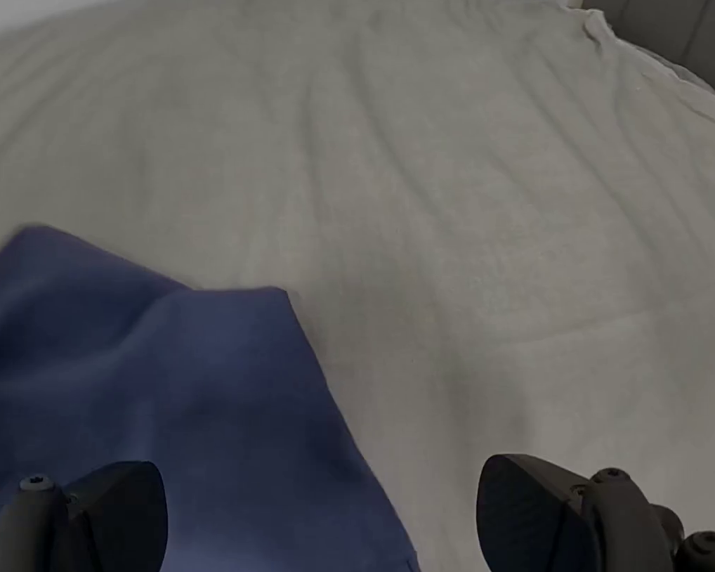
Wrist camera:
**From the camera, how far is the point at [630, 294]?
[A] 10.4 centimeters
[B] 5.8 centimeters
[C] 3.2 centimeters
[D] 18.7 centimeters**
[D] 18.7 centimeters

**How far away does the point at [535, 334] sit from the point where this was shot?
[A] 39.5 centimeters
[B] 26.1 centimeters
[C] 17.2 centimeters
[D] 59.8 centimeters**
[C] 17.2 centimeters

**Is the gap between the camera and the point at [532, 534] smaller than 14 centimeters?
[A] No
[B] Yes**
[B] Yes

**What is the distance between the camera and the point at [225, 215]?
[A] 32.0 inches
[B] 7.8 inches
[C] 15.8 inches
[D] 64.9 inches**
[B] 7.8 inches

